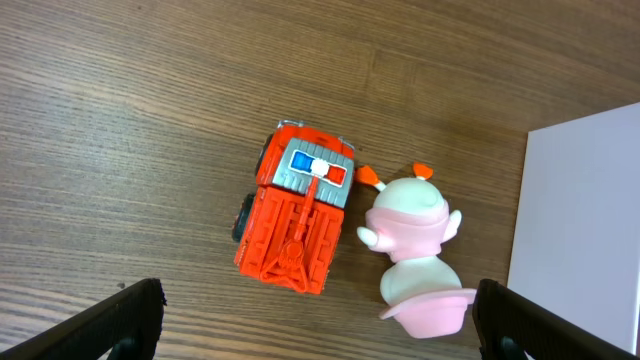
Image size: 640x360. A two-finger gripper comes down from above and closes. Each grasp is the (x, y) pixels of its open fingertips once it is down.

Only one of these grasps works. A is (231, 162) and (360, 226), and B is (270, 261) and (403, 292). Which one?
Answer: A

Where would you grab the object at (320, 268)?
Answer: [[236, 179], [352, 219]]

